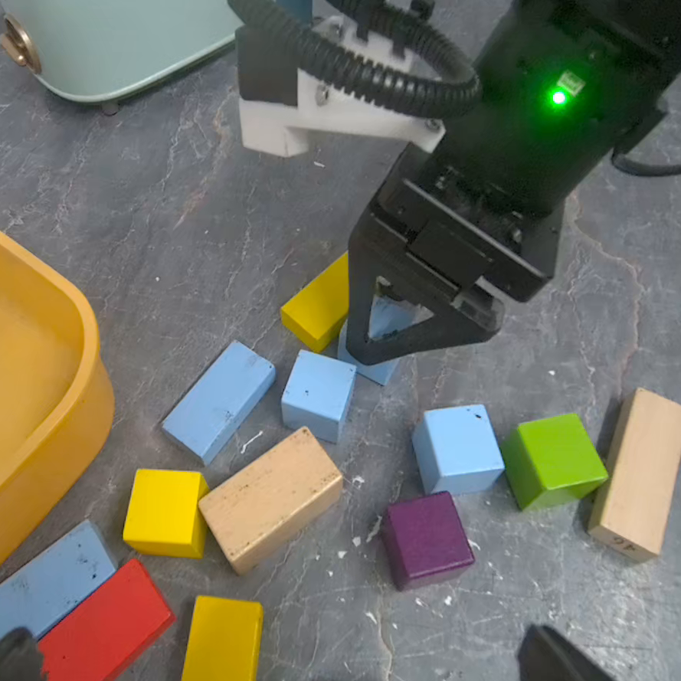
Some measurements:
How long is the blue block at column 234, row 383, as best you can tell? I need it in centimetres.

5.9 centimeters

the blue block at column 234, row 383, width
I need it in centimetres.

3.2 centimeters

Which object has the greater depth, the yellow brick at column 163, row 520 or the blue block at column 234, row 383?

the blue block

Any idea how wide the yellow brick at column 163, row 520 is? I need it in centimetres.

3.2 centimeters

